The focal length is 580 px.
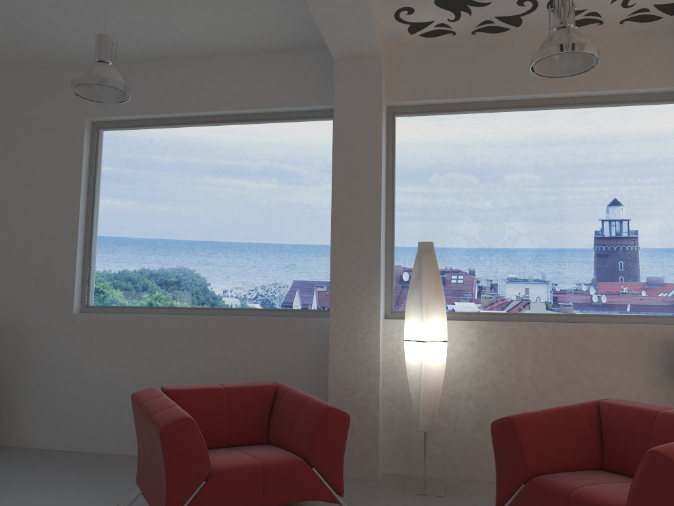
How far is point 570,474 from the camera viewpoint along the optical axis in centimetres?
319

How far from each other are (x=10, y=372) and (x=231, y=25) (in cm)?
366

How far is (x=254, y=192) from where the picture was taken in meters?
5.17

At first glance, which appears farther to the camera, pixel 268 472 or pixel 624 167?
pixel 624 167

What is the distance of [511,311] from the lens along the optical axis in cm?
464

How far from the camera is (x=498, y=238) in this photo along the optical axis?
472 cm

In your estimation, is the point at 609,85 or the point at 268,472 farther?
the point at 609,85

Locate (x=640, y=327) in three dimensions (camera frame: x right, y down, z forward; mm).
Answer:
(2250, 553, 4324)

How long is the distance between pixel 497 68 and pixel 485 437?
2.92 meters

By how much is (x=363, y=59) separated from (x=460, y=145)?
1.06m

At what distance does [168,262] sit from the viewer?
5.26 metres

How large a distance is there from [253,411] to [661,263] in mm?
3238

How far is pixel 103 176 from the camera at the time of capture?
18.0 feet

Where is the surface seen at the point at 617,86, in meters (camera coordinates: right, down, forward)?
(2.18, -1.29, 4.53)

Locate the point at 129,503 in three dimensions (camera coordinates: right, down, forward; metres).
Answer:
(-1.28, 1.55, 3.61)

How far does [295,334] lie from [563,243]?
2.28m

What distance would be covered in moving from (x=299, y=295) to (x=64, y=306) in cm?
216

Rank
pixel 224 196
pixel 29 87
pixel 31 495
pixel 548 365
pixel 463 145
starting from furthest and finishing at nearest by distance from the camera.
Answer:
pixel 29 87 → pixel 224 196 → pixel 463 145 → pixel 548 365 → pixel 31 495

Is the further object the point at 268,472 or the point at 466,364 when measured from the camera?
the point at 466,364

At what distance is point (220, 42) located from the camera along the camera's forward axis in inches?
195

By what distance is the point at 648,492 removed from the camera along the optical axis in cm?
255

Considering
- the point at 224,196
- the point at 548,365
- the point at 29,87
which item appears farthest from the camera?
the point at 29,87

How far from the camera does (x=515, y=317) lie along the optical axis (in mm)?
4600
